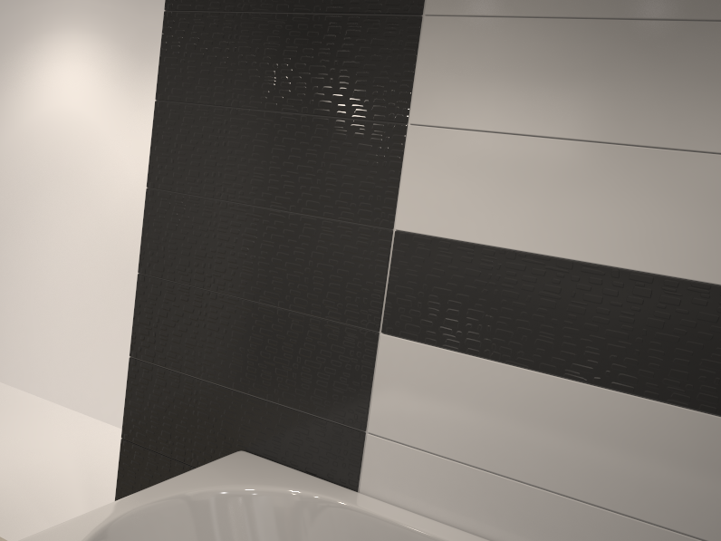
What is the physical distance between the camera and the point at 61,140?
14.5 feet

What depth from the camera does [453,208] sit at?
6.74ft

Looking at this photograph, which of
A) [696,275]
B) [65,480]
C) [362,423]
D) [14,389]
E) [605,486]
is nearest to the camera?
[696,275]

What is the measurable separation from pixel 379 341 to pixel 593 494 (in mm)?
647

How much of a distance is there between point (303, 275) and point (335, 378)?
11.9 inches

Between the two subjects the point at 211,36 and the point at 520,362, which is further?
the point at 211,36

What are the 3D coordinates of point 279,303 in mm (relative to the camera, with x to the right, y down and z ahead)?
(-236, 94, 2324)

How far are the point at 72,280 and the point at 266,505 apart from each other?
270cm

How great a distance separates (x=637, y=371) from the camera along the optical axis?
6.13ft

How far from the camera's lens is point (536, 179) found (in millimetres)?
1951

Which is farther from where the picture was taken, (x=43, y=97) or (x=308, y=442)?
(x=43, y=97)

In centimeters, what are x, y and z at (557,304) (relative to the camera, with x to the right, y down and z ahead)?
(47, 8, 194)

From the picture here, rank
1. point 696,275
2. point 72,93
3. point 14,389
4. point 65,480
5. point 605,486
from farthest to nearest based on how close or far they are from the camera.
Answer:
point 14,389 > point 72,93 > point 65,480 > point 605,486 > point 696,275

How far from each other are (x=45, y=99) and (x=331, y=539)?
131 inches

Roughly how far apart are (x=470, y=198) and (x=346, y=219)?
0.36 metres

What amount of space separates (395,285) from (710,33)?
0.94 m

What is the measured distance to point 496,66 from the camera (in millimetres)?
1980

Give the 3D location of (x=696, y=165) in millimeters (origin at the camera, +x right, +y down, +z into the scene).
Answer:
(730, -230, 1783)

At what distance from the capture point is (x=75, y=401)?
14.6 feet

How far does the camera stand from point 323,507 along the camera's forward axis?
217cm

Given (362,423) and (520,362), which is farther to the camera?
(362,423)

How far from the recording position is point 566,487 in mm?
1960

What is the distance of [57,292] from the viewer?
14.7 ft
